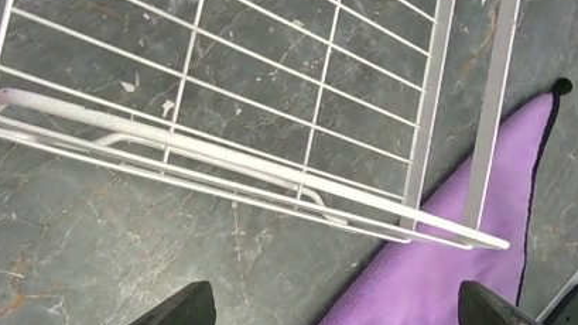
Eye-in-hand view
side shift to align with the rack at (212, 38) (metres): 0.072 to the left
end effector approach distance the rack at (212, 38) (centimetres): 20.8
